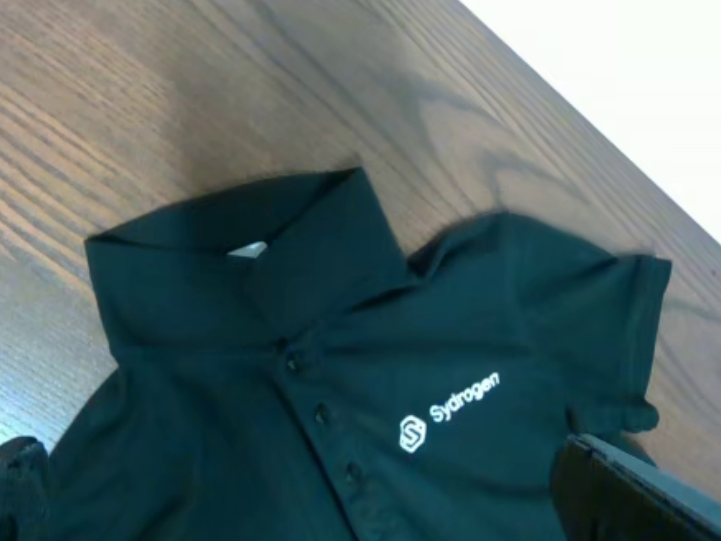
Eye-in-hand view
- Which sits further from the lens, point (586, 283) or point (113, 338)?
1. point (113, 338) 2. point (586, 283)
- 2
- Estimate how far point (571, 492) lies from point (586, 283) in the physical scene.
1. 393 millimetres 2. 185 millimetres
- 1
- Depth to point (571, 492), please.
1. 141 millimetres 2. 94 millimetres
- 2
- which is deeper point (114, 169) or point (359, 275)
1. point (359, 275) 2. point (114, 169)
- 1
